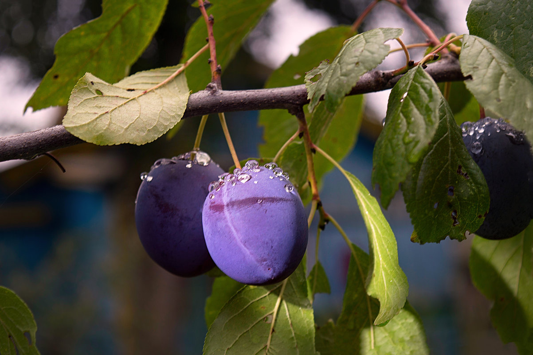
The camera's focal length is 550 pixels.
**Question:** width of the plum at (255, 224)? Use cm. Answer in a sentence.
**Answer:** The real-world width of the plum at (255, 224) is close to 3.4 centimetres.

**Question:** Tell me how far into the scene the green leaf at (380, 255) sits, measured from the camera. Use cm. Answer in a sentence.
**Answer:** From the viewpoint of this photo, the green leaf at (380, 255) is 19.5 centimetres away.

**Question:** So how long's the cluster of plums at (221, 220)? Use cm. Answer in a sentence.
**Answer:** The object referred to as the cluster of plums at (221, 220) is roughly 6.0 centimetres long.

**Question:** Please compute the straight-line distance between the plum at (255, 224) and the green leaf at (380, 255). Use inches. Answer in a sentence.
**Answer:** From the plum at (255, 224) to the green leaf at (380, 255) it is 1.9 inches.

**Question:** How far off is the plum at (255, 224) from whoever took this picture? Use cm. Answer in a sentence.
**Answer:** The plum at (255, 224) appears at a camera distance of 18.3 centimetres.

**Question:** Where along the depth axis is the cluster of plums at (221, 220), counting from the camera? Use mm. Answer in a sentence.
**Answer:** The distance from the camera to the cluster of plums at (221, 220) is 186 millimetres.

